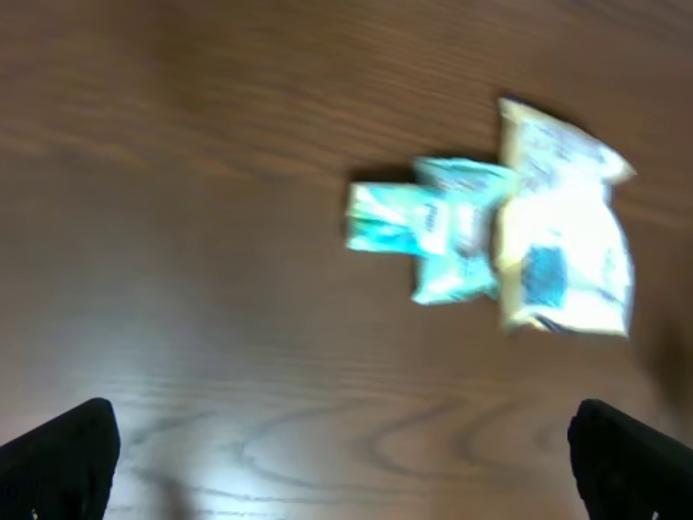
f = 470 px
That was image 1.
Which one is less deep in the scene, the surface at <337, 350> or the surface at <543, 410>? the surface at <337, 350>
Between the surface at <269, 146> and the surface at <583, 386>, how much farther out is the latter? 12.8 cm
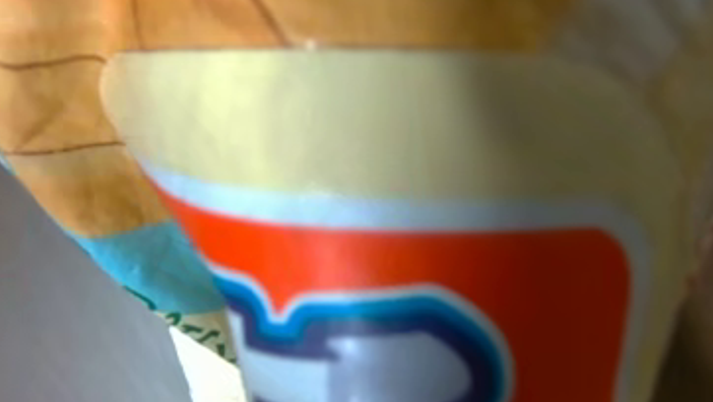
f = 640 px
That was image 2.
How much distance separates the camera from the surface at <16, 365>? 15.5 cm
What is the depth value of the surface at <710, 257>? 12.9 cm
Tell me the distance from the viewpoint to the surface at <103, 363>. 15.2 cm
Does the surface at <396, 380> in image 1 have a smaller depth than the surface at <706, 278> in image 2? no
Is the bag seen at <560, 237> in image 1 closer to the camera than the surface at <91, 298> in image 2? no
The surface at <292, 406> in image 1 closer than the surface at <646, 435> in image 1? no
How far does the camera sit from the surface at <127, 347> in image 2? 15.0 cm
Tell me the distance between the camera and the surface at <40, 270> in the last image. 14.7 cm
